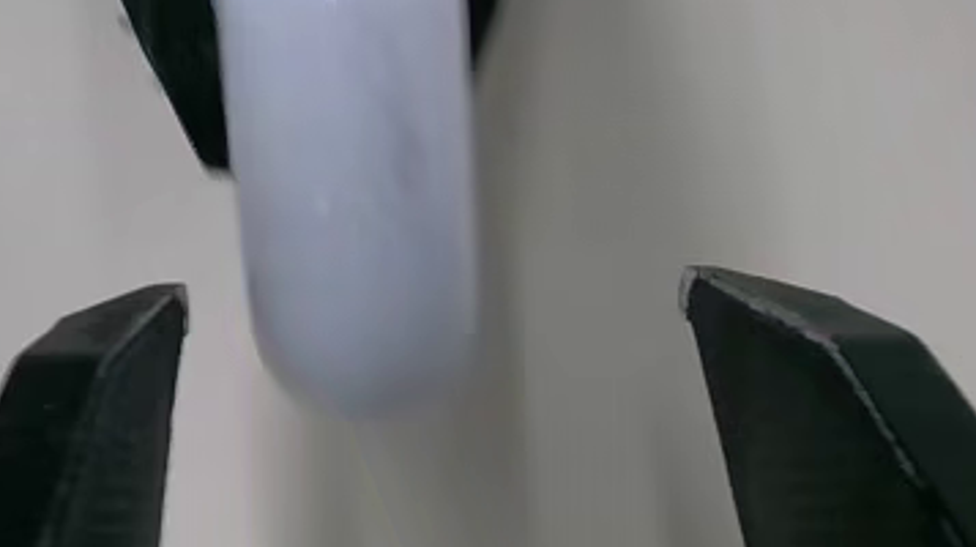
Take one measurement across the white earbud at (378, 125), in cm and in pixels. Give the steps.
Actual size ≈ 2.0 cm
Endpoints: (229, 136), (472, 119)
Size in pixels = √((472 - 229)² + (136 - 119)²) = 244 px
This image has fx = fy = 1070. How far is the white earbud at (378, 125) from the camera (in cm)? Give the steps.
Distance from the camera = focal length · actual size / size in pixels = 1070 · 2.0 / 244 = 8.8 cm
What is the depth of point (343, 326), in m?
0.085
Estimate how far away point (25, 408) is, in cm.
7.5
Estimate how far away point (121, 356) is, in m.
0.084
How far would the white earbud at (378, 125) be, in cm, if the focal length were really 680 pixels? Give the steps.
Distance from the camera = focal length · actual size / size in pixels = 680 · 2.0 / 244 = 5.6 cm
